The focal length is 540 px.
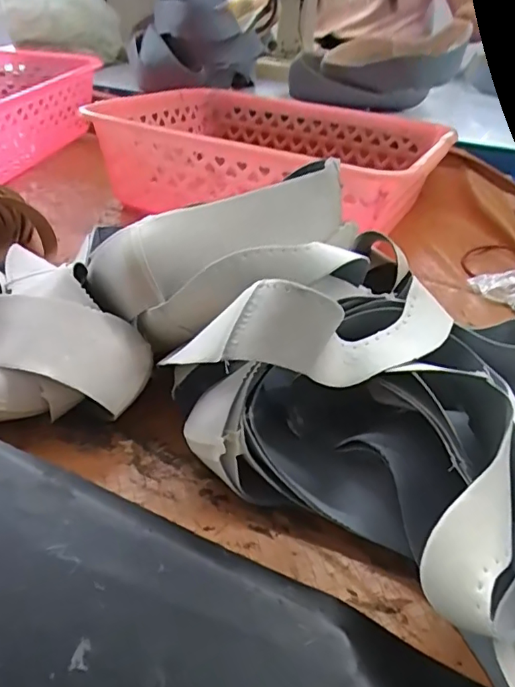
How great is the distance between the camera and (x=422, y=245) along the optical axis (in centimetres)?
67.3

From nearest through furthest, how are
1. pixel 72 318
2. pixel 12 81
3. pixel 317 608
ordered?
pixel 317 608
pixel 72 318
pixel 12 81

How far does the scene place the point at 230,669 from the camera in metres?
0.267

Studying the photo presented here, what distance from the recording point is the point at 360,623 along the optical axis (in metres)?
0.294

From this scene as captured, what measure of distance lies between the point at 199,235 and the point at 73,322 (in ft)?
0.379

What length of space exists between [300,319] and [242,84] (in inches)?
29.88

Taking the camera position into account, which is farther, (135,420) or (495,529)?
(135,420)

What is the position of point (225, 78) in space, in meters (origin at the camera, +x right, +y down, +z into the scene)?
(-0.053, -0.438, 0.888)

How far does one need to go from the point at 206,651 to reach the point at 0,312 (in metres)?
0.293

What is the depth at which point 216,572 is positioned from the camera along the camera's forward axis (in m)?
0.309

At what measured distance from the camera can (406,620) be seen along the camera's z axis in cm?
30.8

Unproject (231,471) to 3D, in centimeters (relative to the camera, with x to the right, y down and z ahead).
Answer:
(-1.7, 8.3, 34.7)

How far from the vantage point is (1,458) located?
1.211 ft

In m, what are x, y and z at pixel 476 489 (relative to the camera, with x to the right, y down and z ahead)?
(0.108, 0.072, 0.267)

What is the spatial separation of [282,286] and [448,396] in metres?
0.149

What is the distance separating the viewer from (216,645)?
0.907ft

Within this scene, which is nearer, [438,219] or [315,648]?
[315,648]

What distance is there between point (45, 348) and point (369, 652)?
0.292 meters

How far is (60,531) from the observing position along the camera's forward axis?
1.069 ft

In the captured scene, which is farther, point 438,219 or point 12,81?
point 12,81

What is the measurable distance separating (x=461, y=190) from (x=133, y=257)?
0.481 meters

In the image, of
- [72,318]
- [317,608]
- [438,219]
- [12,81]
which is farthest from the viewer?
[12,81]

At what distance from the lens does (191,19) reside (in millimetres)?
741
